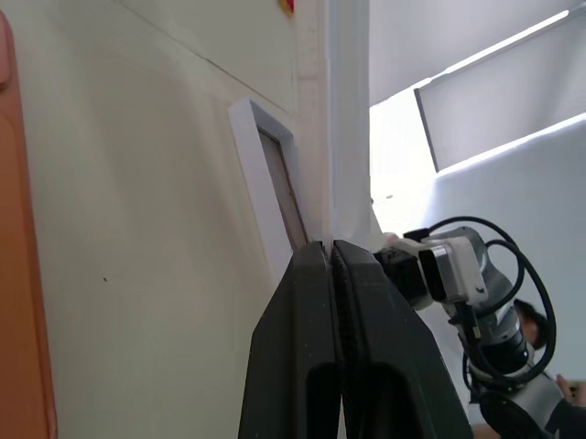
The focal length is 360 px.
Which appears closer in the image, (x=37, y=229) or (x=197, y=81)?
(x=37, y=229)

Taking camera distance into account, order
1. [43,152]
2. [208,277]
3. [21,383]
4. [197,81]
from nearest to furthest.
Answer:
[21,383]
[43,152]
[208,277]
[197,81]

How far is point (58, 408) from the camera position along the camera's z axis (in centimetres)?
10.8

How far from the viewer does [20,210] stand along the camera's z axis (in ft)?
0.365

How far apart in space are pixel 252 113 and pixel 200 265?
0.156 m

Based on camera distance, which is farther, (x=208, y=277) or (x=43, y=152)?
(x=208, y=277)

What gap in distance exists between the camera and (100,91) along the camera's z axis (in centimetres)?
17.8

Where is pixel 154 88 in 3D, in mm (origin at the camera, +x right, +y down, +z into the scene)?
(-85, -82, 220)

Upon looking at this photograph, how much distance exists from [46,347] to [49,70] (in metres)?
0.119

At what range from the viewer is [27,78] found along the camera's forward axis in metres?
0.144

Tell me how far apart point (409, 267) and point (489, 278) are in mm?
85

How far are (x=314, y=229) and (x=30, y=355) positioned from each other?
8.6 centimetres

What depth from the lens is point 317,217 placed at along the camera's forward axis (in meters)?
0.097

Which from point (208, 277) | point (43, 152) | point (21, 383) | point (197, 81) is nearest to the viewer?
point (21, 383)

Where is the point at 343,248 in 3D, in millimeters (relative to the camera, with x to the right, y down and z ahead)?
(12, 6, 87)

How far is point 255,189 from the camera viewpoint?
27.6cm

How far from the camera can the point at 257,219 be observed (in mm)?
268

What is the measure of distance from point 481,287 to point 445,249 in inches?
1.34

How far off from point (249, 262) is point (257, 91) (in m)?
0.220

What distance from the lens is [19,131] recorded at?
0.399 feet

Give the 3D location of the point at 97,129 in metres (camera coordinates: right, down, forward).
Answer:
(-0.091, -0.043, 0.167)

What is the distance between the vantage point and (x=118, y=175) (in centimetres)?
16.8

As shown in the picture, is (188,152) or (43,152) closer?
(43,152)
